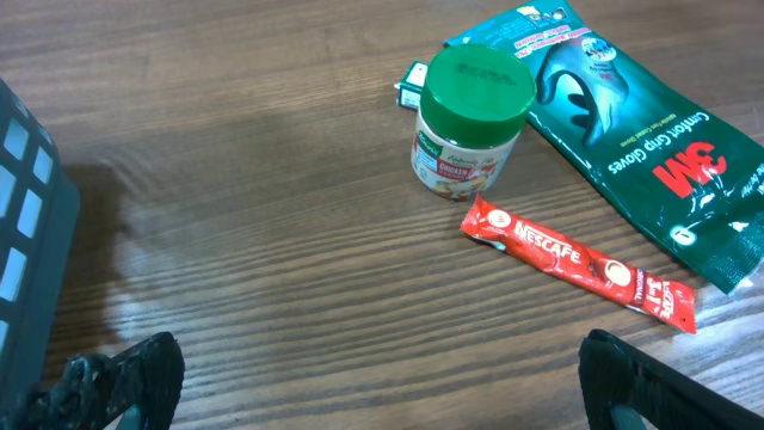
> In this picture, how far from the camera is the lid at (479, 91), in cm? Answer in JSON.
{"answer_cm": 22.3}
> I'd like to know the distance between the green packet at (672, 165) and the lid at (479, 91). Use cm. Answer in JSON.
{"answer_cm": 17.8}
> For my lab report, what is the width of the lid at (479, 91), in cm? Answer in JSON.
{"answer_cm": 6.0}
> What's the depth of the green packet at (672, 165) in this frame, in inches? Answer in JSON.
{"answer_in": 11.4}
